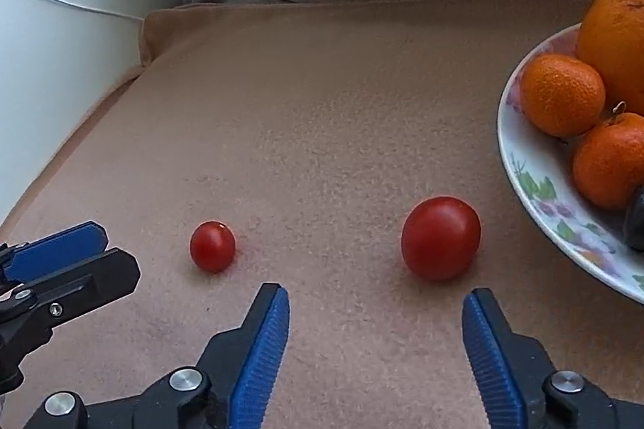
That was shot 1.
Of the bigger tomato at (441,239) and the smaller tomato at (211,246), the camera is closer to the bigger tomato.
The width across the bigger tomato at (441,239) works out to 3 cm.
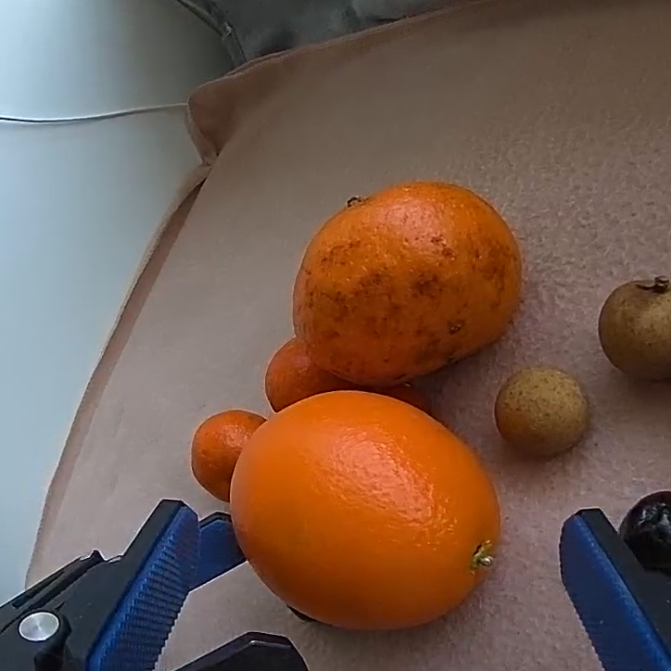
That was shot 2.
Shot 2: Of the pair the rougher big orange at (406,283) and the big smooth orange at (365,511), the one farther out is the rougher big orange.
